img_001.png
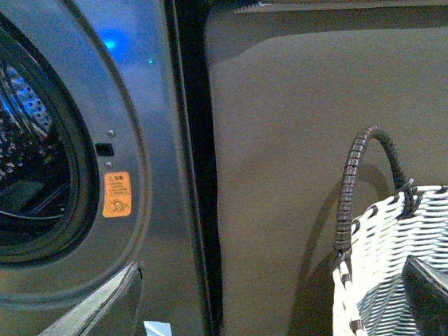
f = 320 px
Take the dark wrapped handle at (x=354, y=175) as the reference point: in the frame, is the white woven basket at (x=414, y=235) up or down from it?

down

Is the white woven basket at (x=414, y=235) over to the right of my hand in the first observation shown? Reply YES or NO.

YES.

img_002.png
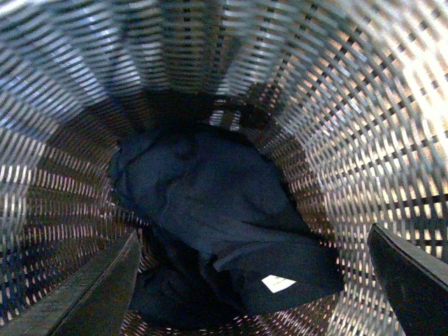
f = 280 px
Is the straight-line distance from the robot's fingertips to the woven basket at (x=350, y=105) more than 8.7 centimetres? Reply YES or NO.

YES.

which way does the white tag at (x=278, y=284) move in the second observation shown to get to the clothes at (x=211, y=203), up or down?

up

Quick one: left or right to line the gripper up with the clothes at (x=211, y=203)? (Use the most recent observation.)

left

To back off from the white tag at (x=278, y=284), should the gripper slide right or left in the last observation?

left

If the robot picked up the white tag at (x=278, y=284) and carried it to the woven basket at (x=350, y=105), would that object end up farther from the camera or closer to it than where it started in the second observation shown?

closer

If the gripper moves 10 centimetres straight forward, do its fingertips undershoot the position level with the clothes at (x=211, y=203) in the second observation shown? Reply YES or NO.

YES.

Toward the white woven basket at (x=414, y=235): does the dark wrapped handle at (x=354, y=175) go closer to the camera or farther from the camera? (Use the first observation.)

farther

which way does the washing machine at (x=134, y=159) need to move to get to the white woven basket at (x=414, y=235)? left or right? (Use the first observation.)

right

